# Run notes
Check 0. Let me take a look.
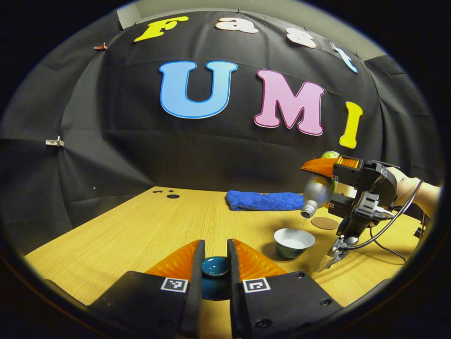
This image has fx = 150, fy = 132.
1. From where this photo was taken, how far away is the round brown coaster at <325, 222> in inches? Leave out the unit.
14.4
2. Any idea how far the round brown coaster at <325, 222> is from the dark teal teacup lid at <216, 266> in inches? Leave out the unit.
17.3
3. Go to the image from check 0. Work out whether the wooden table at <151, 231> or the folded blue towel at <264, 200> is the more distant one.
folded blue towel
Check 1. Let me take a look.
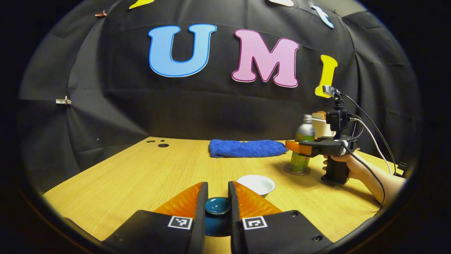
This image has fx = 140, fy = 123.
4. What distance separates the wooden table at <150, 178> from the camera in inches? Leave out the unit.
11.6
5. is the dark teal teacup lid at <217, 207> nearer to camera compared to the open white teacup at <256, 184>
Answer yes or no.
Yes.
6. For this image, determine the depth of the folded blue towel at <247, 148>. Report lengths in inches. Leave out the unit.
21.6
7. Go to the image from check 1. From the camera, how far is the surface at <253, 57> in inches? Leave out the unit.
22.0
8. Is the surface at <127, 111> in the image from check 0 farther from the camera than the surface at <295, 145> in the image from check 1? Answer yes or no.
Yes.
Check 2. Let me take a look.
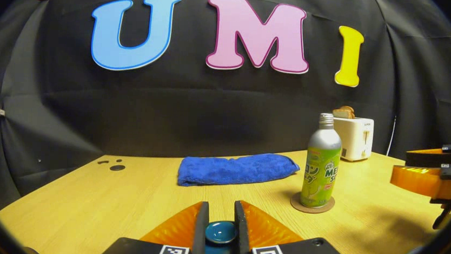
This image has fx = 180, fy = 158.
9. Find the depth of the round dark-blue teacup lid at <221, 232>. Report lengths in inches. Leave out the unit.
3.5
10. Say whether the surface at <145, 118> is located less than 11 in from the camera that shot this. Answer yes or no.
No.
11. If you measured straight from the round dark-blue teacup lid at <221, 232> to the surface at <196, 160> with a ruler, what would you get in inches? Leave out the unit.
17.0
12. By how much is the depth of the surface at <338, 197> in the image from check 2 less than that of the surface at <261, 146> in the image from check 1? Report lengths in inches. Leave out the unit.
11.7
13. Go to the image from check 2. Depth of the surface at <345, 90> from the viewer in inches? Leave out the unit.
23.1
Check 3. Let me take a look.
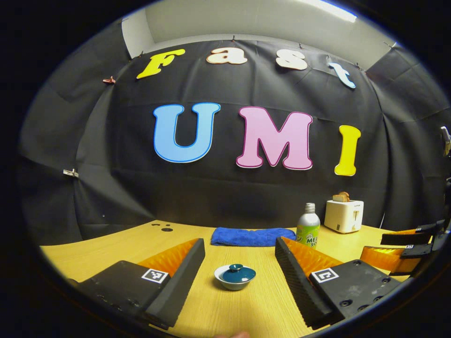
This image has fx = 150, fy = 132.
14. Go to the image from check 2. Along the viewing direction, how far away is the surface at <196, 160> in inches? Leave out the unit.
20.1
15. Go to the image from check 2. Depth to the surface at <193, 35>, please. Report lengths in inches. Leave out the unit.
18.2
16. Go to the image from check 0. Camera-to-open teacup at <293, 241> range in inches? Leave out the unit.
9.4
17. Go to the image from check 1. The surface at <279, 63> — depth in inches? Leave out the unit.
22.8
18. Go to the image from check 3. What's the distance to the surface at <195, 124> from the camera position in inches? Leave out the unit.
25.9
